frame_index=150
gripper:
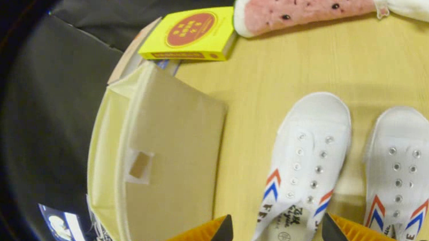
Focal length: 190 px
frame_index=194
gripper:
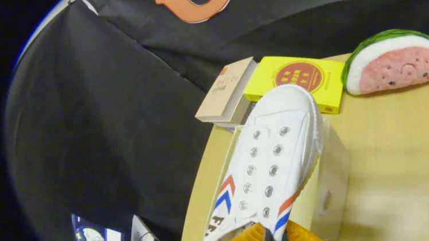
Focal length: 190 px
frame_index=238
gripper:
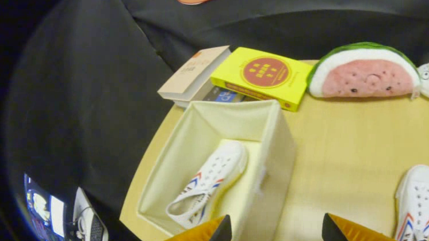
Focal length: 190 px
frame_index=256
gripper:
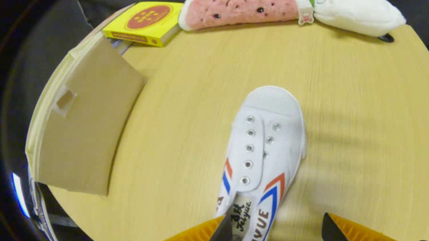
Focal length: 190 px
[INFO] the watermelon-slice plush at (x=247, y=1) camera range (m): 0.278
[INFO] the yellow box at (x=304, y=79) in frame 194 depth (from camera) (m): 0.409
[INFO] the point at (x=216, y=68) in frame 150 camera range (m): 0.391
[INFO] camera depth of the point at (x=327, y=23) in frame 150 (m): 0.264
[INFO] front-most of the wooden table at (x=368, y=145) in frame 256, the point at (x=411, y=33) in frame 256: wooden table at (x=368, y=145) in frame 256
